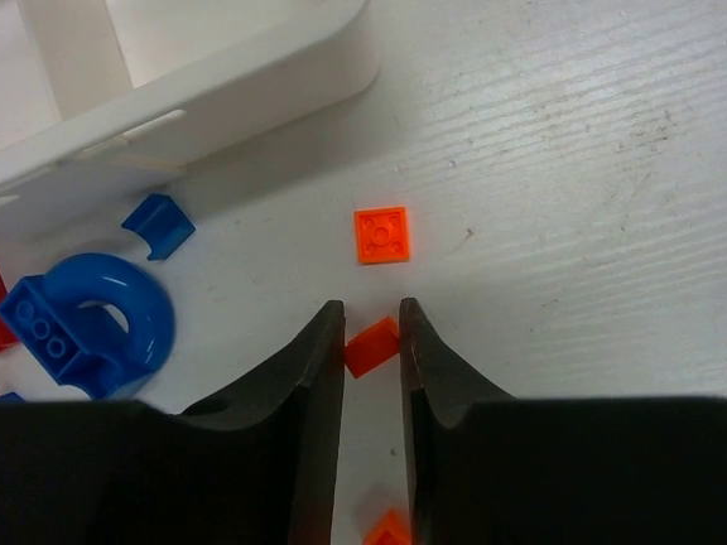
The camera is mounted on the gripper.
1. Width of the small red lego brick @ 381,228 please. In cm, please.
Somewhere near 1.6 centimeters.
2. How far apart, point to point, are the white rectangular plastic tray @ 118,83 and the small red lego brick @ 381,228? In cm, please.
~9.5 centimeters
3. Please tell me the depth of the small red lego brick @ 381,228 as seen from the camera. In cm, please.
15.4 centimeters from the camera.
